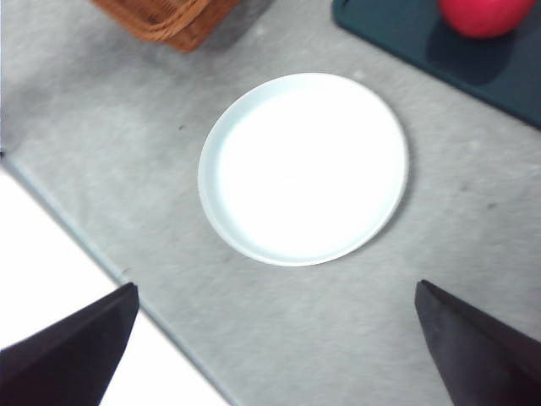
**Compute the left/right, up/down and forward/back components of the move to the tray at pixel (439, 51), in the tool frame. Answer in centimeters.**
The gripper should go 15.1cm to the right, 7.4cm up and 27.9cm forward.

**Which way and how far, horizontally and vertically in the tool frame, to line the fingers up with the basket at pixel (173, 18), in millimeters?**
It's 101mm to the left and 104mm up.

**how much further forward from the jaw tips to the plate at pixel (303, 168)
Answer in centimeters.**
Something like 23.6cm.

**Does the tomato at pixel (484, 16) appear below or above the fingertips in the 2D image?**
The tomato at pixel (484, 16) appears above the fingertips in the 2D image.

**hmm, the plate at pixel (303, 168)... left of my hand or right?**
Right.

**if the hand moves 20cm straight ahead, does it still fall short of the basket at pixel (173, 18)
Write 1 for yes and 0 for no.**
1

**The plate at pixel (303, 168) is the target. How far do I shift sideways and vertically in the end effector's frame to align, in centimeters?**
Move 2.4cm to the right and 2.7cm down.

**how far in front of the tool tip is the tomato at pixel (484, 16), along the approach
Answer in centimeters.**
Something like 24.4cm.

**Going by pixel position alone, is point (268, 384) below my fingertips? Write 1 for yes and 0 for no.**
1.

